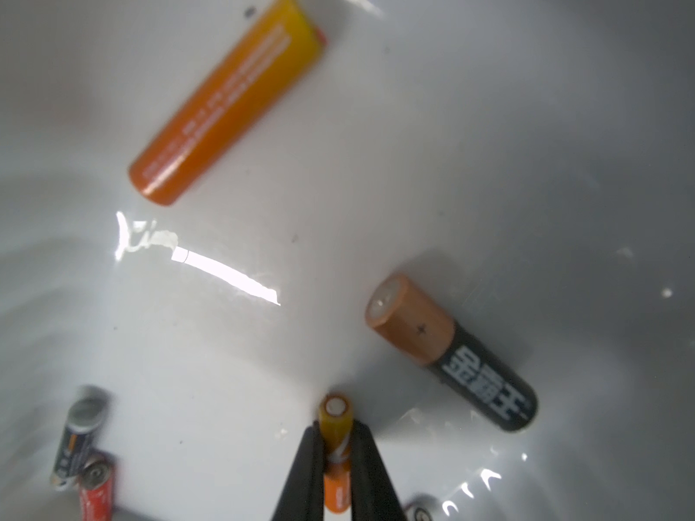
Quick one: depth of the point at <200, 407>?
92 mm
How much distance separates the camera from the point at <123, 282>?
73 mm
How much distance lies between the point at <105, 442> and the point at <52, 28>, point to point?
119 mm
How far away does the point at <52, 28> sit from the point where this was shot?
52 mm
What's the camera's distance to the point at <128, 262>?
71 mm
